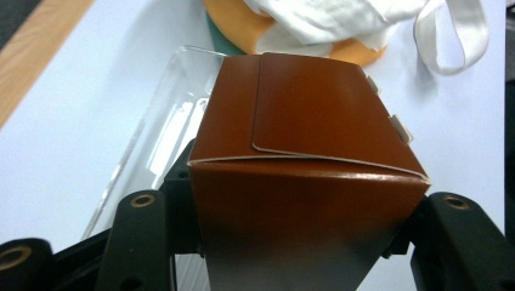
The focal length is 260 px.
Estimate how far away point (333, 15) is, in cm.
21.6
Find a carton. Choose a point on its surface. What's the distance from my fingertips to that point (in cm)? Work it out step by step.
Where the fingertips would meet: pixel (280, 150), depth ≈ 11.2 cm
Carton: pixel (310, 181), depth ≈ 6.1 cm
Ahead = object depth - fingertip depth = 6.1 - 11.2 = -5.1 cm
Right of the fingertips ≈ 0.2 cm
Down from the fingertips ≈ 0.6 cm
Distance = sqrt(ahead^2 + right^2 + down^2) = sqrt((-5.1)^2 + 0.2^2 + 0.6^2) = 5.1 cm
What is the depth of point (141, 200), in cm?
7.3
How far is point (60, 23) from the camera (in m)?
0.350
